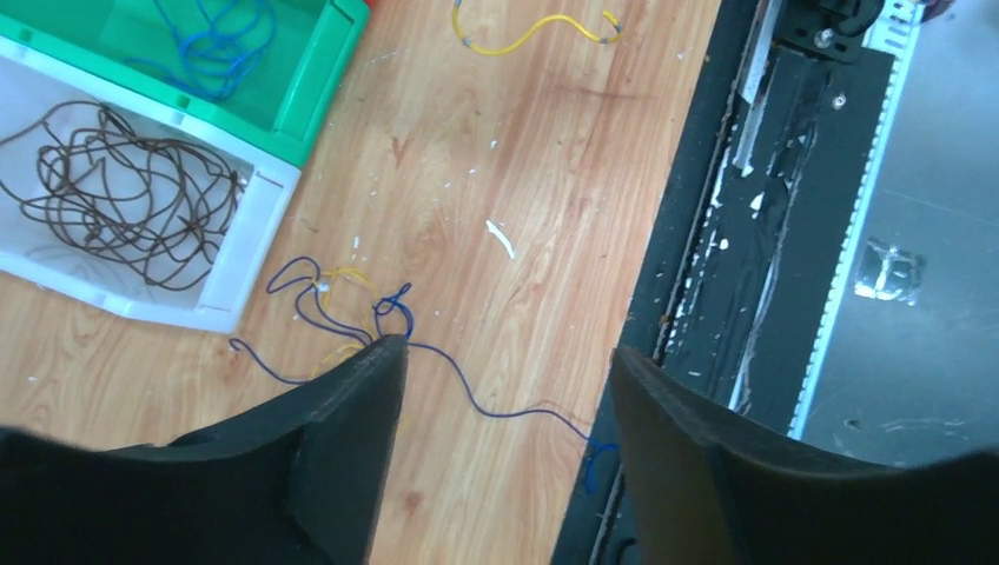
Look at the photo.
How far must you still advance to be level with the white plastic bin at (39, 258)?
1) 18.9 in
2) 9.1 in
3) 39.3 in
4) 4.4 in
4) 4.4 in

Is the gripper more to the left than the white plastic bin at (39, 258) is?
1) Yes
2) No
2) No

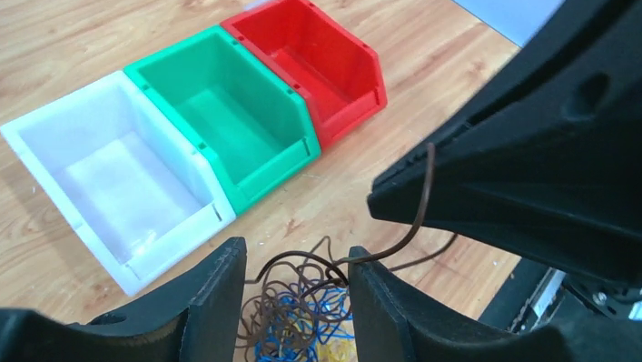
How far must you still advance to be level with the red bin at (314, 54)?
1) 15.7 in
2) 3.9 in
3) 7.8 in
1) 15.7 in

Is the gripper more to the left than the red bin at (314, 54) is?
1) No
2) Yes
2) Yes

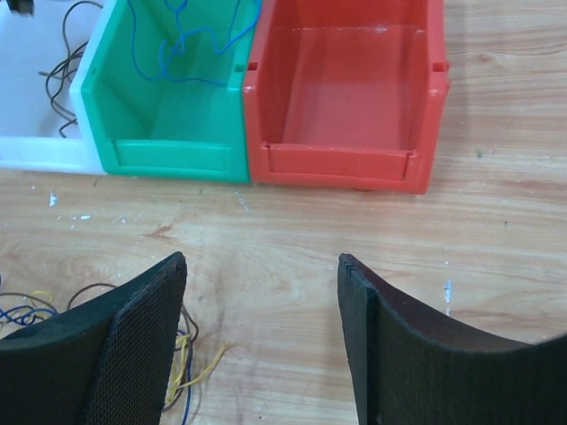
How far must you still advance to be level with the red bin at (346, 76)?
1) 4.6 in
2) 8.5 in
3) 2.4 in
2) 8.5 in

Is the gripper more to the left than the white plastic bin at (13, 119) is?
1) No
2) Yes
1) No

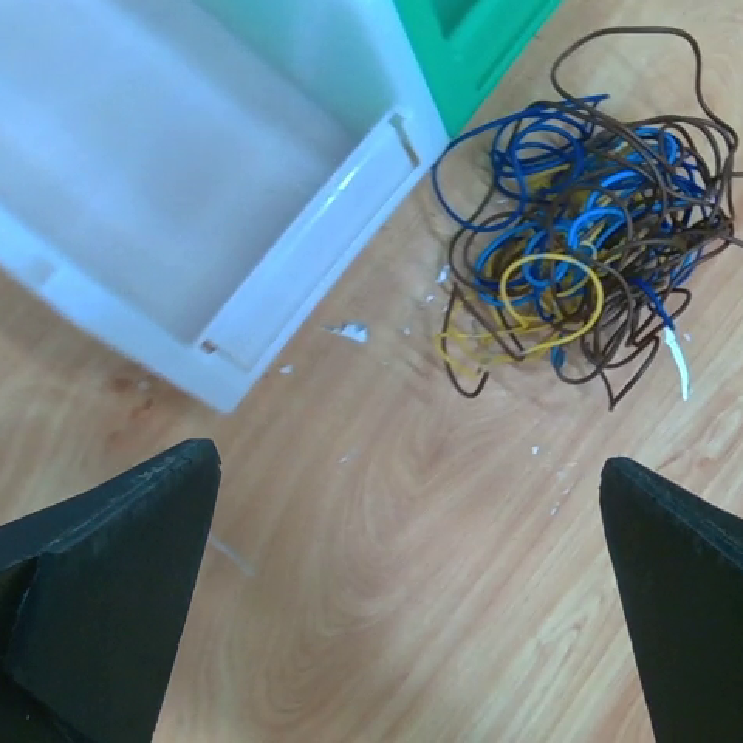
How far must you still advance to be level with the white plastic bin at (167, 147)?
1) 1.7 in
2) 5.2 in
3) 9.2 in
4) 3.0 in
2) 5.2 in

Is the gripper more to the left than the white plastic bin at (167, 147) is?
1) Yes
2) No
2) No

